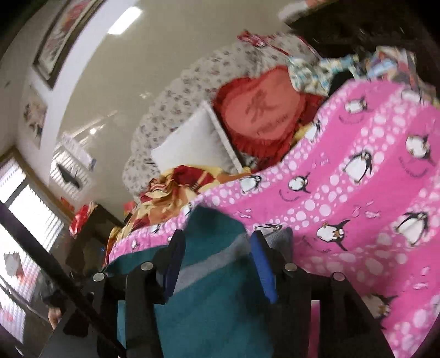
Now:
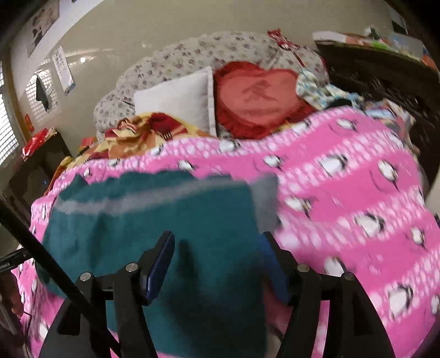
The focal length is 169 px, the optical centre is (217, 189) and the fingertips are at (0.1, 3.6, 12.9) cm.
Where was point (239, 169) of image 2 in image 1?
[267, 204]
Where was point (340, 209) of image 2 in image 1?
[377, 223]
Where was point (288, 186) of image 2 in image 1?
[319, 211]
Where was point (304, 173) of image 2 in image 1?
[331, 188]
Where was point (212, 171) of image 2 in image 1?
[242, 218]
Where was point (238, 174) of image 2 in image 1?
[267, 212]
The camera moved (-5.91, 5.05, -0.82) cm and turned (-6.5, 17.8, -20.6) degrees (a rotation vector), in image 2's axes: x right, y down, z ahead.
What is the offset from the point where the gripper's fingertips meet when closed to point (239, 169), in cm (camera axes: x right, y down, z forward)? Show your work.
Match in image 1: (267, 204)
Lens distortion: small
Corrected for the turn = (267, 204) rotated by (6.5, -17.8, 20.6) degrees = (209, 192)
Disparity in x = 209 - 239 = -30 px
Pixels from centre = 209 - 217 = -8 px
Depth = (focal length × move right - pixels from centre × move ahead) / disparity = (169 × (-5.91) - (-8) × (-0.82)) / (-30) = (-998.79 - 6.56) / (-30) = -1005.35 / (-30) = 33.5 cm
Right of the camera ≈ 4.5 cm
Down from the camera ≈ -4.1 cm
Offset = (right, down, depth) - fingertips = (4.5, -4.1, 33.5) - (0.1, 3.6, 12.9) = (4.4, -7.7, 20.6) cm
Is that point where the fingertips would close? no
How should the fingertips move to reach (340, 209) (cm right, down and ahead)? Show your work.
Match in image 1: (377, 223)
Lens distortion: too large to triangulate
Depth ≈ 19.7 cm
Right of the camera ≈ 18.0 cm
Down from the camera ≈ 3.0 cm
Offset = (right, down, depth) - fingertips = (18.0, 3.0, 19.7) - (0.1, 3.6, 12.9) = (17.9, -0.6, 6.8) cm
Is that point where the fingertips would close? no
